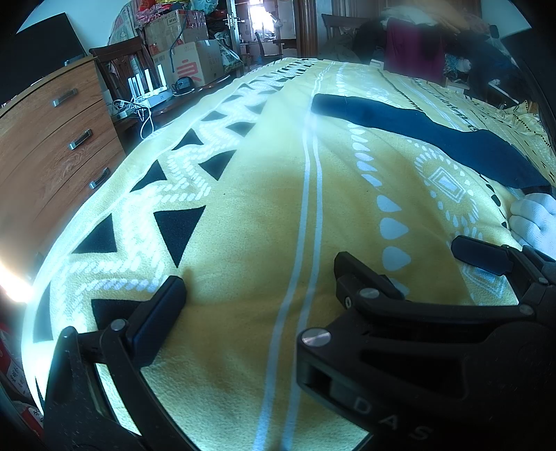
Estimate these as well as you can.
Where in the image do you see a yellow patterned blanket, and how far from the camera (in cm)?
(243, 226), 13.6 cm
